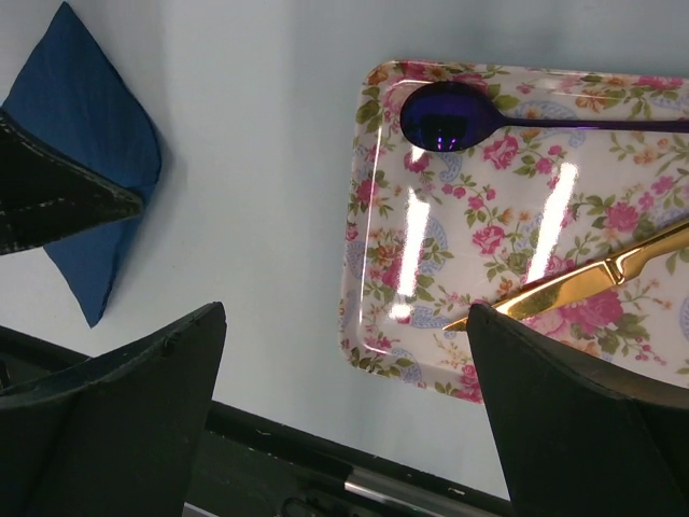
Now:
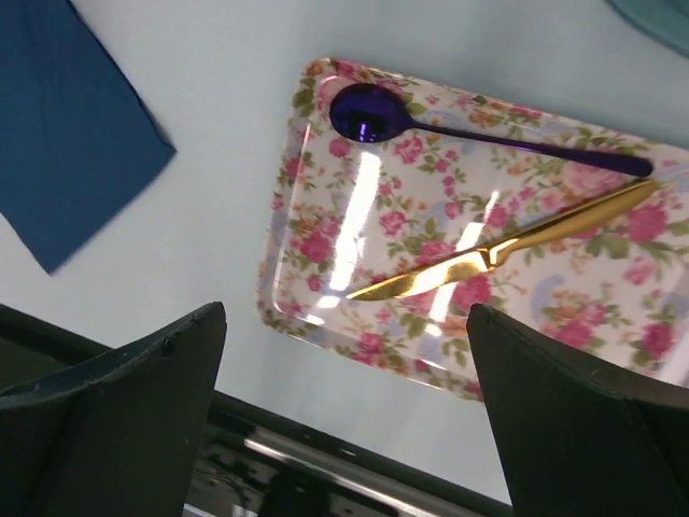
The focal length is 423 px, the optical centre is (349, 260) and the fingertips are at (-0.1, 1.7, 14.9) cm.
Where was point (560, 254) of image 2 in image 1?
out of view
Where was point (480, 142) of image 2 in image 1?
[593, 130]
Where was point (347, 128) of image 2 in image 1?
[421, 138]
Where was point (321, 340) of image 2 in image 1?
[417, 378]
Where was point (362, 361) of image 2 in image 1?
[467, 398]
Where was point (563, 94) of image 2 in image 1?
out of view
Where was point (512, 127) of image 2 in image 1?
[637, 105]
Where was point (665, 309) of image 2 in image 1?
out of view
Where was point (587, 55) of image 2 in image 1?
out of view
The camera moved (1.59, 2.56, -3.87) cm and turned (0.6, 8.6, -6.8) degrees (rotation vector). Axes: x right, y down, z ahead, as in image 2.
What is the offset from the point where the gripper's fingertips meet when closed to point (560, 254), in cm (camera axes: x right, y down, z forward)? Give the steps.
Match in image 1: out of view, so can't triangulate
Depth ≈ 29.2 cm
Right of the camera ≈ 14.8 cm
Down from the camera ≈ -0.5 cm
From the fingertips = (right, down, depth) - fingertips = (14.8, -0.5, 29.2) - (-0.1, 1.7, 14.9) = (14.9, -2.2, 14.3) cm
Between the fingers? no
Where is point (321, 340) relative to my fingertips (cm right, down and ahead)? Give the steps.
Match in image 1: (417, 378)
Lens distortion: small
With the camera's turn undone = (417, 378) rotated by (-0.6, -8.6, 6.8) degrees = (339, 385)
Disparity in y = 385 - 340 = 45 px
Pixels from centre = 385 - 260 = 125 px
Depth = (focal length · move down - pixels from centre · move ahead) / disparity = (423 · 2.56 - 125 · (-3.87)) / 45 = (1082.88 - (-483.75)) / 45 = 1566.63 / 45 = 34.8 cm
Right of the camera = (x - centre x) · depth / focal length = (321 - 349) · 34.8 / 423 = -2.3 cm
Down from the camera = (y - centre y) · depth / focal length = (340 - 260) · 34.8 / 423 = 6.6 cm
From the fingertips = (right, down, depth) - fingertips = (-2.3, 6.6, 34.8) - (-0.1, 1.7, 14.9) = (-2.2, 4.9, 19.9) cm
Between the fingers? no
